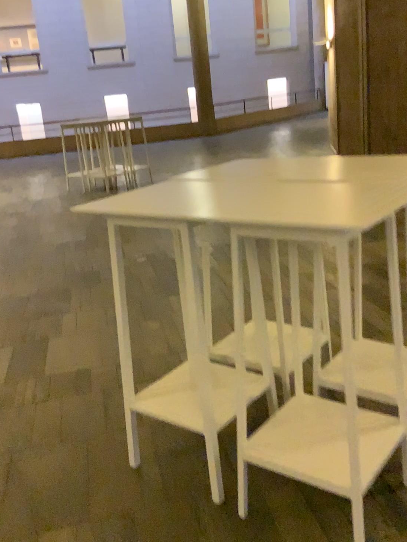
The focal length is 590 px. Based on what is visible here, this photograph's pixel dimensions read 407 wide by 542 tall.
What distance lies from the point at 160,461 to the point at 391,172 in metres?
1.57

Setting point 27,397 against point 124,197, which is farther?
point 27,397

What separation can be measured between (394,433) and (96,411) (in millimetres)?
1564

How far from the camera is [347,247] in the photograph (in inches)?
67.6

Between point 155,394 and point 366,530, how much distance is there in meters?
0.99

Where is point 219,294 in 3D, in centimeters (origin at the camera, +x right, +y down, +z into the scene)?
(12, 18, 443)

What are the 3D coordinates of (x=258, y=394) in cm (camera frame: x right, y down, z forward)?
(25, 56, 267)

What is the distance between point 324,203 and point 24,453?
6.11 feet

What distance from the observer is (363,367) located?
8.73 ft

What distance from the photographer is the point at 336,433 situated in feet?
7.22

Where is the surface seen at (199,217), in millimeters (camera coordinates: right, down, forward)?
(-12, -180, 1974)

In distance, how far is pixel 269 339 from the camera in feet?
8.71

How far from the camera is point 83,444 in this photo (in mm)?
2822

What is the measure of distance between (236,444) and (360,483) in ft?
1.67

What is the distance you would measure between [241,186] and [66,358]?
1.98 m

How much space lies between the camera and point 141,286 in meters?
4.87

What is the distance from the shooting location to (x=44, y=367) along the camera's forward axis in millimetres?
3674

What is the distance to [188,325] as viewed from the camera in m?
2.59

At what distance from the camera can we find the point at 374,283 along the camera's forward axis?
14.5ft
